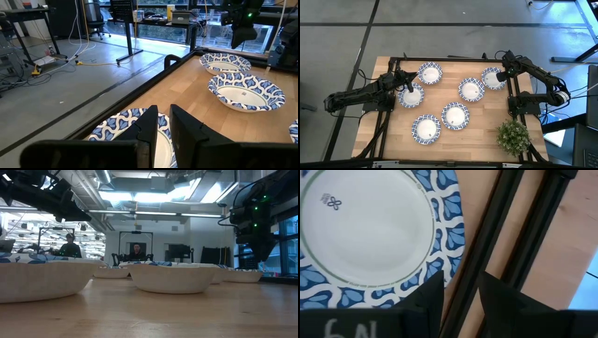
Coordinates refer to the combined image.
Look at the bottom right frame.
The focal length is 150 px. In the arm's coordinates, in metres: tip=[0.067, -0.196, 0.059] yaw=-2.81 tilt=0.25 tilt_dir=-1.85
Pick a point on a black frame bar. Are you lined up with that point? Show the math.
Black frame bar: pixel (486, 254)
Where the gripper would land: (451, 263)
Error right in the image: about 0.043 m
Error up in the image: about 0.006 m
Image right, in the arm's axes = (cos(yaw), sin(yaw)) = (cos(-2.81), sin(-2.81)) = (-0.946, -0.326)
Image up, in the arm's axes = (-sin(yaw), cos(yaw)) = (0.326, -0.946)
Move = error right * image right + error up * image up = 0.043 * (-0.946, -0.326) + 0.006 * (0.326, -0.946) = (-0.039, -0.020) m
Target = tip + move = (0.067, -0.196) + (-0.039, -0.020) = (0.028, -0.216) m
Distance to move = sqrt((-0.039)^2 + (-0.020)^2) = 0.044 m
Lined up (within 0.02 m)? 0.044 >= 0.02, so no
